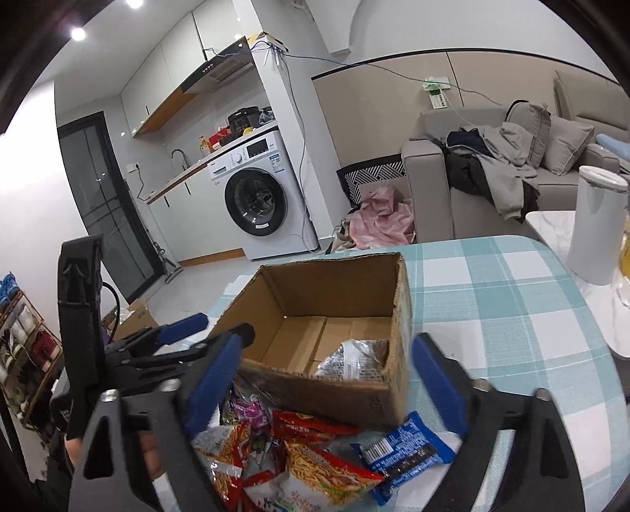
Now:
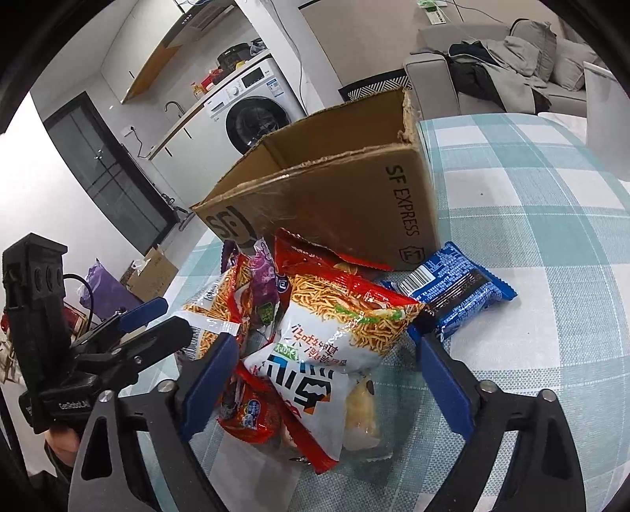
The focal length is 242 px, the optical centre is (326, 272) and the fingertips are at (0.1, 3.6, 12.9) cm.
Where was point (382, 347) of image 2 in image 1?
[348, 505]
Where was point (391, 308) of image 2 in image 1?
[357, 484]
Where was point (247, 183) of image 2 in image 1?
[253, 363]
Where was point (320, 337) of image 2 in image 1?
[310, 501]
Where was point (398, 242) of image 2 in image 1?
[370, 419]
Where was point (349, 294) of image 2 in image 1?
[330, 470]
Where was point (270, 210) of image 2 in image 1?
[269, 383]
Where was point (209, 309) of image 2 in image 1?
[218, 455]
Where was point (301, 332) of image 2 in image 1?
[298, 496]
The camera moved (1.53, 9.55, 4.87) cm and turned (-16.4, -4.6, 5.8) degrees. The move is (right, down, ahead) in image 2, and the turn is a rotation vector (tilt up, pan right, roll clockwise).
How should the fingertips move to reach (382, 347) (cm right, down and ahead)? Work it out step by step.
Match in image 1: (348, 505)
Lens distortion: too large to triangulate
Estimated depth ≈ 11.0 cm
Right of the camera ≈ 2.7 cm
Down from the camera ≈ 3.6 cm
Offset = (right, down, depth) - fingertips = (2.7, 3.6, 11.0) - (0.1, 3.6, 12.9) = (2.6, 0.0, -1.9) cm
If I closed now, would that point be between the fingertips? maybe
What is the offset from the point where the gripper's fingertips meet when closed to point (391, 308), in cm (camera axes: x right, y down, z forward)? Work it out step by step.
Match in image 1: (357, 484)
Lens distortion: too large to triangulate
Estimated depth ≈ 11.8 cm
Right of the camera = (x - centre x) × depth / focal length = (391 - 326) × 11.8 / 242 = 3.2 cm
Down from the camera = (y - centre y) × depth / focal length = (308 - 272) × 11.8 / 242 = 1.8 cm
Offset = (right, down, depth) - fingertips = (3.2, 1.8, 11.8) - (0.1, 3.6, 12.9) = (3.1, -1.8, -1.1) cm
If I closed now, would that point be between the fingertips? no
